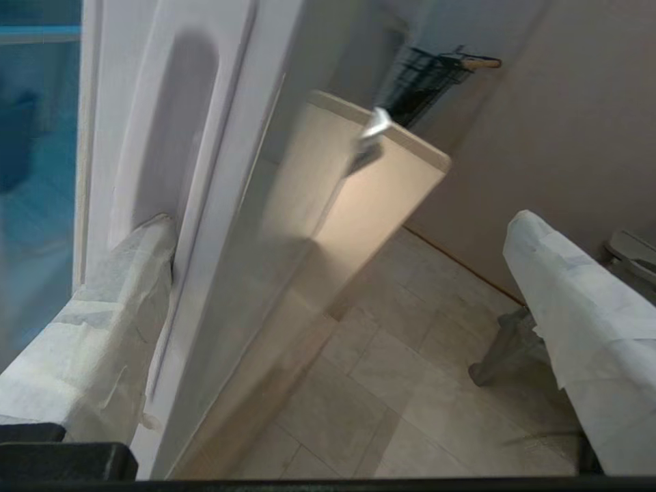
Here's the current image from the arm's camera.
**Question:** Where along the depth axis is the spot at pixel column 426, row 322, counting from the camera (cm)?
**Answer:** Approximately 210.1 cm.

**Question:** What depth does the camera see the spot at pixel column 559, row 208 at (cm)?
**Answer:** Approximately 209.3 cm.

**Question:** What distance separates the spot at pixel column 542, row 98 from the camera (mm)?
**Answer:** Approximately 1922 mm.

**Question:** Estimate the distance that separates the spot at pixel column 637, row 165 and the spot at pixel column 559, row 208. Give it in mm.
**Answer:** Approximately 335 mm.

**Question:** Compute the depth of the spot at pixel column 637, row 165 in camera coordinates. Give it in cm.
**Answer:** Approximately 187.5 cm.

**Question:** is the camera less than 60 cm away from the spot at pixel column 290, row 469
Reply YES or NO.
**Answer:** NO.

